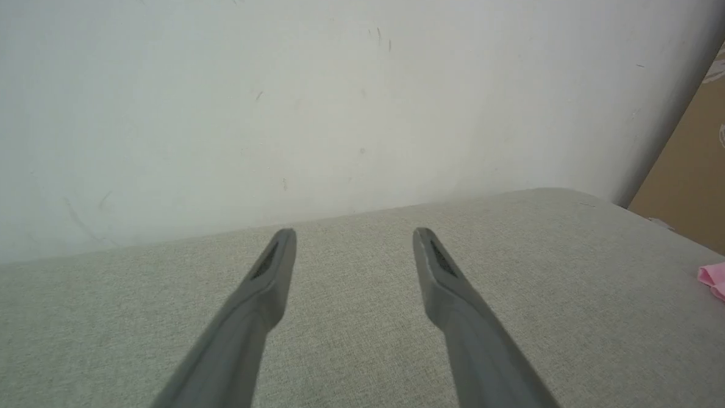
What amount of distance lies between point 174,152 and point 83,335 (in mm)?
247

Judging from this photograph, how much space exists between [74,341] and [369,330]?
0.641 ft

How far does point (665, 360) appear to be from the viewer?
210mm

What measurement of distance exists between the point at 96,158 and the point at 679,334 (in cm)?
61.1

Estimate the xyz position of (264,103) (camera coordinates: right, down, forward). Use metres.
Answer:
(-0.131, -0.132, 0.393)

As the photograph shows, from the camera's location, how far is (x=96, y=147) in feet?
1.130

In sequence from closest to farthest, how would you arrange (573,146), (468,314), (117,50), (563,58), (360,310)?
(468,314), (360,310), (117,50), (563,58), (573,146)

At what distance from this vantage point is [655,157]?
93.2 centimetres

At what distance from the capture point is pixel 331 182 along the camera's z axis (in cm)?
49.5

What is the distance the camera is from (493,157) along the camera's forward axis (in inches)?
24.40

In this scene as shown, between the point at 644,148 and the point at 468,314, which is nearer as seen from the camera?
the point at 468,314

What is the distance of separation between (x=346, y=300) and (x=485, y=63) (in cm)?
46.0

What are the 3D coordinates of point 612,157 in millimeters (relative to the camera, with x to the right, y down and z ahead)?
(699, -131, 817)

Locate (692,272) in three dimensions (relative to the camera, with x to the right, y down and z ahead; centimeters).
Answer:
(37.0, 7.7, 31.8)

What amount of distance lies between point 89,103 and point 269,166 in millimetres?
213

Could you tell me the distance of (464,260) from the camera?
298 millimetres

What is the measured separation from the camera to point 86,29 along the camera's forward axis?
0.287 m

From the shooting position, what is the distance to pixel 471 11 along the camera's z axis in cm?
43.8

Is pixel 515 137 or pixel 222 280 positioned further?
pixel 515 137

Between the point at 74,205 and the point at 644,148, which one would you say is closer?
the point at 74,205

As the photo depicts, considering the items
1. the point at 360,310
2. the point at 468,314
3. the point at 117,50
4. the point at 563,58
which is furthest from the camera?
the point at 563,58

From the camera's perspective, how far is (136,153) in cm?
36.4

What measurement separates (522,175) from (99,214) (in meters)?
0.778
